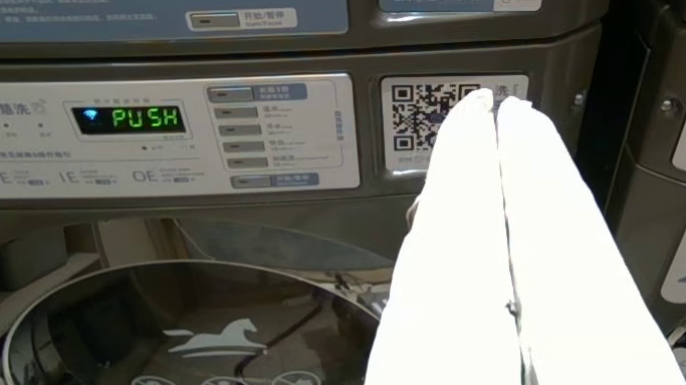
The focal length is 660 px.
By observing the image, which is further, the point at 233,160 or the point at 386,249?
the point at 386,249

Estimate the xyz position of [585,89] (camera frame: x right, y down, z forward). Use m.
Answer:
(0.180, -0.077, 0.468)

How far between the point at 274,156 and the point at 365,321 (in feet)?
0.81

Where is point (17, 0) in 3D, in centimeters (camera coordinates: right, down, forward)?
(-18.4, -11.1, 39.8)

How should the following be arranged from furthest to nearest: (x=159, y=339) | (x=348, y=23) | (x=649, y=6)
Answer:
(x=159, y=339) > (x=649, y=6) > (x=348, y=23)

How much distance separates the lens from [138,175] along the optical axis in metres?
0.49

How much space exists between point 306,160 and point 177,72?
10.8 cm

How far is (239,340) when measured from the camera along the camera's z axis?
0.69 meters

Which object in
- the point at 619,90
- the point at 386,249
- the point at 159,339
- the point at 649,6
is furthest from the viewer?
the point at 159,339

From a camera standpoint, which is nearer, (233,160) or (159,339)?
(233,160)

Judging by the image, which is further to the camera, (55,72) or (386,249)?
(386,249)

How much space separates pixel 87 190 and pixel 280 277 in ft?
0.60

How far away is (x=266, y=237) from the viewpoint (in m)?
0.56

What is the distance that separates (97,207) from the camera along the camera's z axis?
0.52 metres

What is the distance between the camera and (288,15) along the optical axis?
39.5 centimetres

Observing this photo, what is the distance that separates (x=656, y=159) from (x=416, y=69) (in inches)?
8.65

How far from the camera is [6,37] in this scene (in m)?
0.42

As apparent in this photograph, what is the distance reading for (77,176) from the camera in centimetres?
50.1

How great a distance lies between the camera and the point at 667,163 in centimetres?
49.1

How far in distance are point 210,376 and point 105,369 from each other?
0.11m

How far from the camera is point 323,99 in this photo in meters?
0.44

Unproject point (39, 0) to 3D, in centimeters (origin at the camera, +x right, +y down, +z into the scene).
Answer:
(-17.2, -11.1, 39.7)

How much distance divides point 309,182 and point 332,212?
0.127 feet
